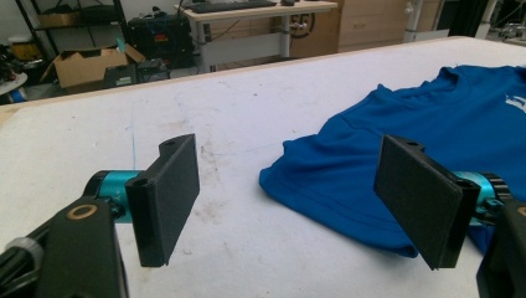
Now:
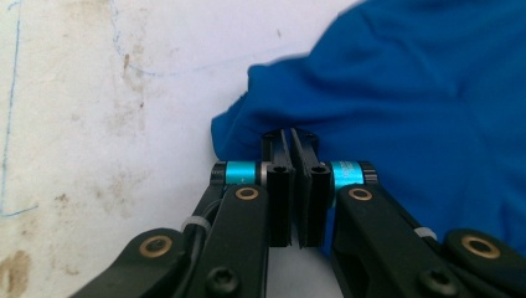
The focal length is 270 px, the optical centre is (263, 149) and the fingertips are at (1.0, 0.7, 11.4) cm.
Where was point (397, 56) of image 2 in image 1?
[369, 136]
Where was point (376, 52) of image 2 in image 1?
[355, 134]
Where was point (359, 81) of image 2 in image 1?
[348, 148]
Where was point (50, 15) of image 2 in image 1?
[151, 131]
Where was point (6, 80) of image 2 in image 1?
[129, 162]
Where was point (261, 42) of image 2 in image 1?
[283, 136]
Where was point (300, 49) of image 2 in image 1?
[311, 133]
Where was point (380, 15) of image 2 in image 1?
[353, 118]
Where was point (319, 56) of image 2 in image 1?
[321, 138]
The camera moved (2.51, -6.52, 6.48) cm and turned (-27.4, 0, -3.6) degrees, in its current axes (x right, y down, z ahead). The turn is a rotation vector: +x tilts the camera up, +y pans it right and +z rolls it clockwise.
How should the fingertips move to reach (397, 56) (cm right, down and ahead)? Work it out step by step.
In image 1: (369, 136)
Lens distortion: small
Corrected for the turn = (369, 136) rotated by (27.4, 0, 3.6) degrees = (390, 1)
Disparity in y = 1 − 56 = -55 px
Pixels from centre = 1 − 149 = -148 px
Depth = (focal length × move down − pixels from centre × move ahead) / disparity = (270 × (-6.52) − (-148) × 6.48) / (-55) = (-1760.4 − (-959.04)) / (-55) = -801.36 / (-55) = 14.6 cm
Right of the camera = (x − centre x) × depth / focal length = (397 − 263) × 14.6 / 270 = 7.2 cm
Down from the camera = (y − centre y) × depth / focal length = (56 − 149) × 14.6 / 270 = -5.0 cm
Offset = (right, down, depth) − fingertips = (7.2, -5.0, 14.6) − (1.0, 0.7, 11.4) = (6.2, -5.7, 3.2) cm
If I closed now, would that point be between the fingertips? no
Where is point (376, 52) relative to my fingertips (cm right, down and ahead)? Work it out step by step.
In image 1: (355, 134)
Lens distortion: small
Corrected for the turn = (355, 134) rotated by (27.4, 0, 3.6) degrees = (375, -3)
Disparity in y = -3 − 52 = -55 px
Pixels from centre = -3 − 149 = -152 px
Depth = (focal length × move down − pixels from centre × move ahead) / disparity = (270 × (-6.52) − (-152) × 6.48) / (-55) = (-1760.4 − (-984.96)) / (-55) = -775.44 / (-55) = 14.1 cm
Right of the camera = (x − centre x) × depth / focal length = (376 − 263) × 14.1 / 270 = 5.9 cm
Down from the camera = (y − centre y) × depth / focal length = (52 − 149) × 14.1 / 270 = -5.1 cm
Offset = (right, down, depth) − fingertips = (5.9, -5.1, 14.1) − (1.0, 0.7, 11.4) = (4.9, -5.8, 2.7) cm
If I closed now, would that point be between the fingertips? no
